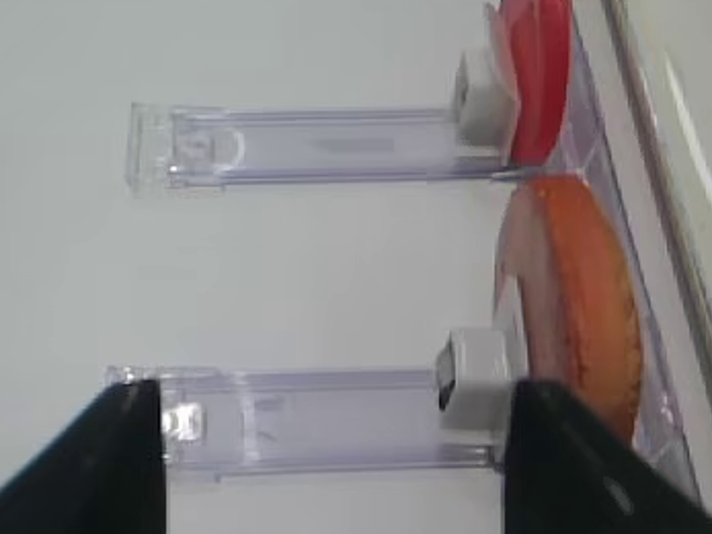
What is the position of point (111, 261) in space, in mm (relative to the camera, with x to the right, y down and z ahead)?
(-88, -2, 362)

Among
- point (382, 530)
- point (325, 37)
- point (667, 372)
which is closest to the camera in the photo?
point (382, 530)

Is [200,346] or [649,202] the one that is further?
[649,202]

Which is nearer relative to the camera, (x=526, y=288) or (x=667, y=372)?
(x=526, y=288)

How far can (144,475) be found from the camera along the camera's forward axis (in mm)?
109

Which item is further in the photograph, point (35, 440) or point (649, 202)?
point (649, 202)

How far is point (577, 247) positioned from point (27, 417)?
18.7 cm

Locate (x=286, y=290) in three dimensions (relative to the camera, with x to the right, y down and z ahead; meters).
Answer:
(-0.025, 0.008, 0.359)

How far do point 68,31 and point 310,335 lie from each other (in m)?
0.176

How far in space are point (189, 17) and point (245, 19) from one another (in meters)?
0.024

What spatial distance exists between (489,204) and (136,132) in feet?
0.461

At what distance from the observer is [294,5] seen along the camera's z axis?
0.432 metres

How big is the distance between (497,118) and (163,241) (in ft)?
0.429

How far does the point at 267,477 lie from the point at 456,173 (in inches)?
5.41

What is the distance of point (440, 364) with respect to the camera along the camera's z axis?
0.318 metres

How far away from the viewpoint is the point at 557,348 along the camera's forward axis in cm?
26.0

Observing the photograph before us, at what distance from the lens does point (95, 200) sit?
0.375m

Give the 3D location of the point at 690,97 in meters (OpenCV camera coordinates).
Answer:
(0.137, -0.069, 0.412)

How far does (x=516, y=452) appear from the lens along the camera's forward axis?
0.376 ft

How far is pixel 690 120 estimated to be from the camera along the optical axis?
1.334ft

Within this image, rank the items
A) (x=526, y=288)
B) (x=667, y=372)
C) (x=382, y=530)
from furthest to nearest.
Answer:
(x=667, y=372) → (x=382, y=530) → (x=526, y=288)

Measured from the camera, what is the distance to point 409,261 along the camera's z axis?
0.368 m

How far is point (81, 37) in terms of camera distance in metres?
0.417
